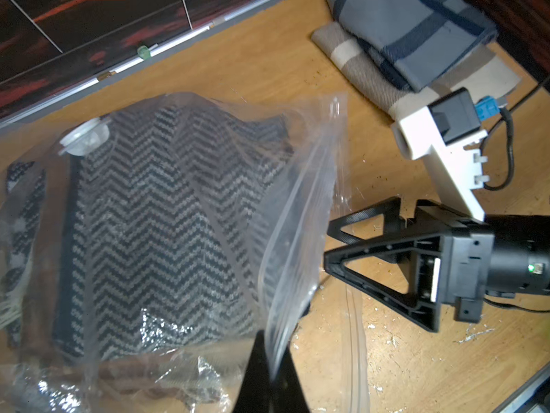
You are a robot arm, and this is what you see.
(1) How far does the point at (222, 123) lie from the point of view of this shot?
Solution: Roughly 0.237 m
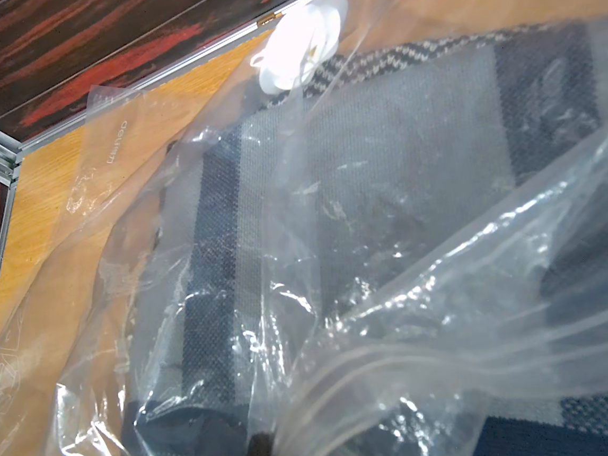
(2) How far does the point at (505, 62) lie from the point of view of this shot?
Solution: Roughly 0.153 m
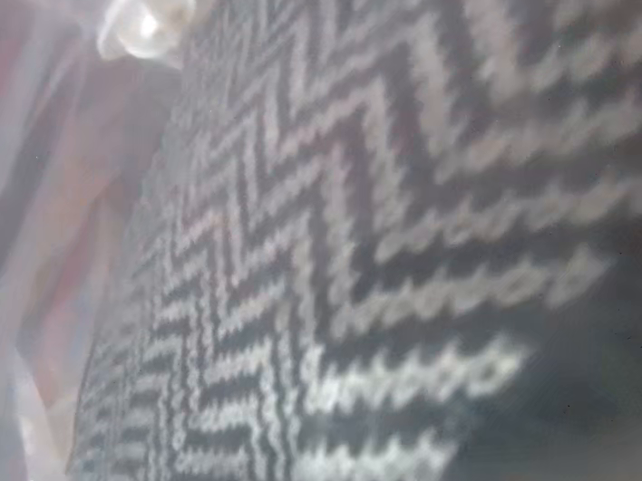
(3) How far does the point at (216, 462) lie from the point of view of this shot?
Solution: Roughly 0.118 m
